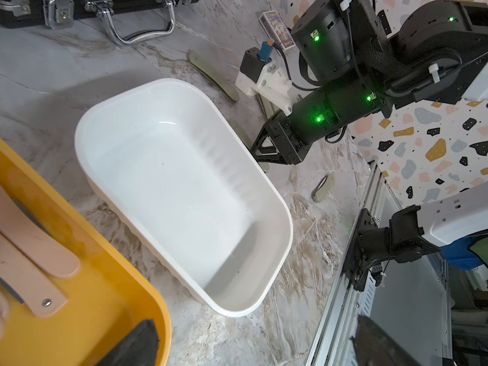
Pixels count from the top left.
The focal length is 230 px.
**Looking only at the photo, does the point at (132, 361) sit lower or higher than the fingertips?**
The point at (132, 361) is lower in the photo.

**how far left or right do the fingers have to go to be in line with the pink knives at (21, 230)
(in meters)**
It comes to 0.195 meters to the left.

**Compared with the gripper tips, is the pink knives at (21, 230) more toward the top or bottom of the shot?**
The pink knives at (21, 230) is closer to the top edge than the gripper tips.

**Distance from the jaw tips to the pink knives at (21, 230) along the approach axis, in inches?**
It's 3.8 inches.

